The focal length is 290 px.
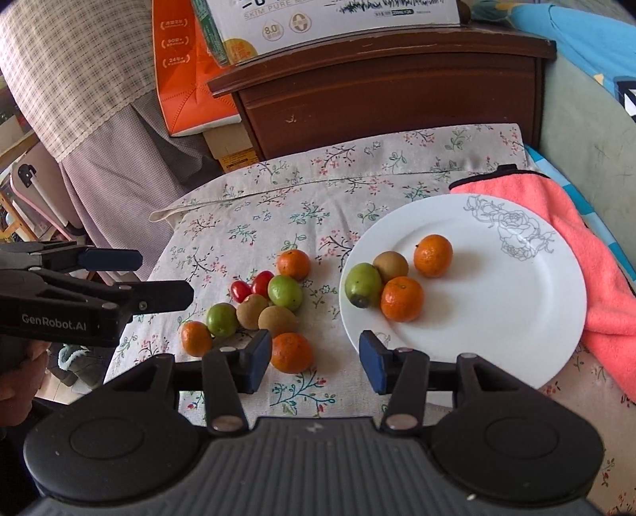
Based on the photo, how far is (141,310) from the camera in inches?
5.95

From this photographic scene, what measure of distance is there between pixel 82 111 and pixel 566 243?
74.4 centimetres

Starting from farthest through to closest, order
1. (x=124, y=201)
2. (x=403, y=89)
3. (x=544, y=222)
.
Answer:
(x=124, y=201), (x=403, y=89), (x=544, y=222)

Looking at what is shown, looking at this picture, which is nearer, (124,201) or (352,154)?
(352,154)

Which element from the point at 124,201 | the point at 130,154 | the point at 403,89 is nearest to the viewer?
the point at 403,89

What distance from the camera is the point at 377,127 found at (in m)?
0.376

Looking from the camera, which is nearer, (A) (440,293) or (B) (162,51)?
(A) (440,293)

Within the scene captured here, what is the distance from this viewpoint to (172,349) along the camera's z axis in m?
0.260

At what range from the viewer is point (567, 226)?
197 millimetres

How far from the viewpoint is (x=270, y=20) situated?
0.308m

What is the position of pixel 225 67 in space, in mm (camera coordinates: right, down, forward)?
(-141, -322, 383)

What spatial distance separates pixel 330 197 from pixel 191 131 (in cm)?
34.9

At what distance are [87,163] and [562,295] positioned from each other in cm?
76.1

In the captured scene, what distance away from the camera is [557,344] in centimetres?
14.4

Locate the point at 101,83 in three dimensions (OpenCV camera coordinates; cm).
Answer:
(-40.5, -35.1, 37.3)

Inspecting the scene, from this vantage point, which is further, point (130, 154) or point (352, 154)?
point (130, 154)

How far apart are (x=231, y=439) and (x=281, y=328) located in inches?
6.73

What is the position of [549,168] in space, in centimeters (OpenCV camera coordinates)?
(32.6, -13.7, 29.5)

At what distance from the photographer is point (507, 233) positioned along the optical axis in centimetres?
22.6

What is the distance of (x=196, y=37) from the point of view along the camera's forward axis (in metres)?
0.417

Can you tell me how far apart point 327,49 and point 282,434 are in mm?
383

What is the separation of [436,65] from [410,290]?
0.307 m

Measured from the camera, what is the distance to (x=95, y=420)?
0.046 metres
